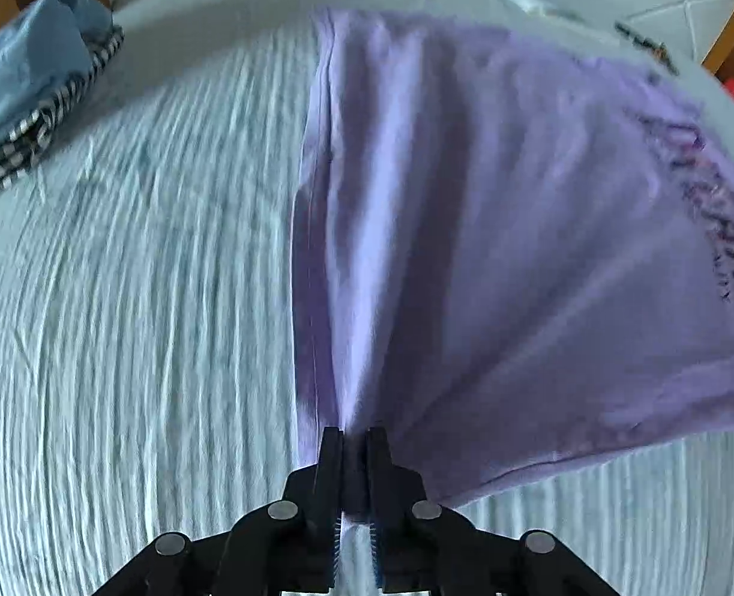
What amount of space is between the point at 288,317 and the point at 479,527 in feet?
0.41

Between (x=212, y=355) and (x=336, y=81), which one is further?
(x=336, y=81)

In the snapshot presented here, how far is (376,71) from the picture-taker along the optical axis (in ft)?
0.74

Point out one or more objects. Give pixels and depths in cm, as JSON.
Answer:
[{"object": "pale blue bedsheet", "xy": [117, 313], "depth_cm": 15.6}, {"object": "lilac T-shirt", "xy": [496, 235], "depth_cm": 17.0}]

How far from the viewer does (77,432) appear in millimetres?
131

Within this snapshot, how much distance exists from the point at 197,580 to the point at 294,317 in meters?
0.11

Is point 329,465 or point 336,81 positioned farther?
point 336,81

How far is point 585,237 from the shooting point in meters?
0.17

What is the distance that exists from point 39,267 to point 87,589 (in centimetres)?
19.2

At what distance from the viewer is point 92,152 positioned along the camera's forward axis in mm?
203

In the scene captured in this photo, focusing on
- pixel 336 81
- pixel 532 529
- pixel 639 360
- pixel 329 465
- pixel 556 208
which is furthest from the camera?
pixel 336 81

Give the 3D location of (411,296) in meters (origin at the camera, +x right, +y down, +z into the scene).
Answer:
(0.019, -0.001, 0.154)

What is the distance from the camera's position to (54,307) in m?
0.16

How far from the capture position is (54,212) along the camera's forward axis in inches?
7.17

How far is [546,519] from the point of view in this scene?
0.13 m

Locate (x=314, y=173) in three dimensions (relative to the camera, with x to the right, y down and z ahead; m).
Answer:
(-0.027, -0.066, 0.185)

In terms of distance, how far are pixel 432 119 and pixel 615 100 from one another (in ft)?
0.70

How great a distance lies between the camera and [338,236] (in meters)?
0.17
